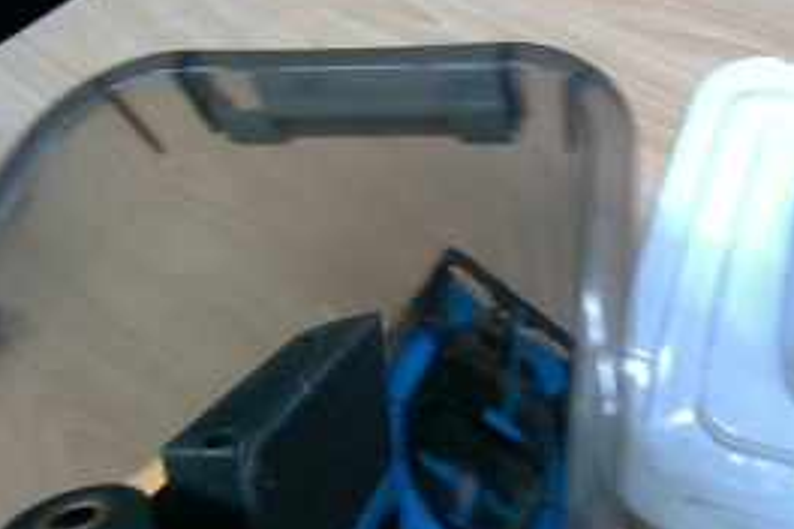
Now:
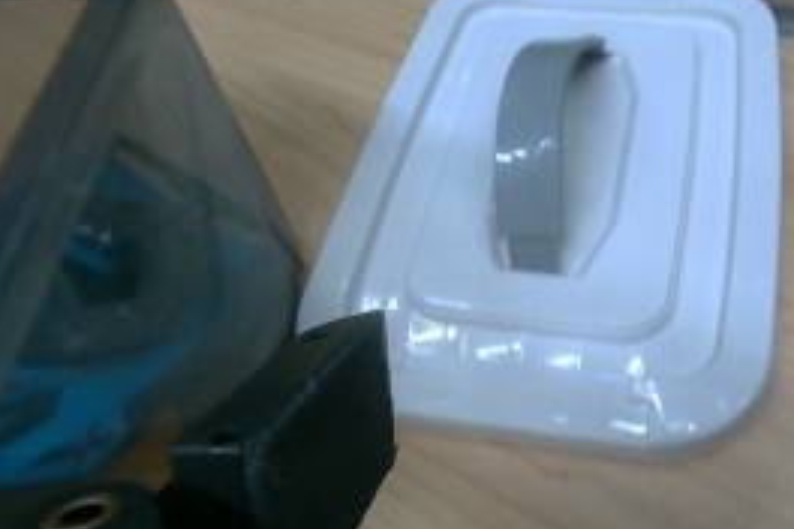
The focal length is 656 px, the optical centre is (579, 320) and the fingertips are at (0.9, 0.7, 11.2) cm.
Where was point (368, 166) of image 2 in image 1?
[652, 270]
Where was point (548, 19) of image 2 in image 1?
out of view
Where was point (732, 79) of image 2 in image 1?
out of view
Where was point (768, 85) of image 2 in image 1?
out of view
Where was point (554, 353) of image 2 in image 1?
out of view
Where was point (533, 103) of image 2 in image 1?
out of view
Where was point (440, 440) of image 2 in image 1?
out of view
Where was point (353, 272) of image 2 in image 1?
[647, 387]
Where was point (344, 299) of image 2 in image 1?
[641, 414]
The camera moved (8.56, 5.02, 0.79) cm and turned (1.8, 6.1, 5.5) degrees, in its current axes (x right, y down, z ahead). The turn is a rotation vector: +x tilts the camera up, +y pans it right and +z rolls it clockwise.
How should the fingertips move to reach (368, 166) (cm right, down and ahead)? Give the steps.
In image 1: (652, 270)
Lens distortion: small
Corrected for the turn = (652, 270) rotated by (-1.8, -6.1, -5.5) degrees = (578, 288)
Disparity in x = 578 − 368 = 210 px
Pixels from centre = 578 − 579 = -1 px
Depth = (focal length × move right − pixels from centre × move ahead) / disparity = (656 × 8.56 − (-1) × 0.79) / 210 = (5615.36 − (-0.79)) / 210 = 5616.15 / 210 = 26.7 cm
Right of the camera = (x − centre x) × depth / focal length = (368 − 579) × 26.7 / 656 = -8.6 cm
Down from the camera = (y − centre y) × depth / focal length = (166 − 320) × 26.7 / 656 = -6.3 cm
From the fingertips = (right, down, depth) − fingertips = (-8.6, -6.3, 26.7) − (0.9, 0.7, 11.2) = (-9.5, -7.0, 15.5) cm
Would the fingertips close on that exact spot? no
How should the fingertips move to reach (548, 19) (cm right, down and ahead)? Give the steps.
In image 1: out of view, so can't triangulate
Depth by eye ≈ 31.7 cm
Right of the camera ≈ -1.5 cm
Down from the camera ≈ -14.7 cm
From the fingertips = (right, down, depth) − fingertips = (-1.5, -14.7, 31.7) − (0.9, 0.7, 11.2) = (-2.4, -15.4, 20.5) cm
Would the fingertips close on that exact spot? no
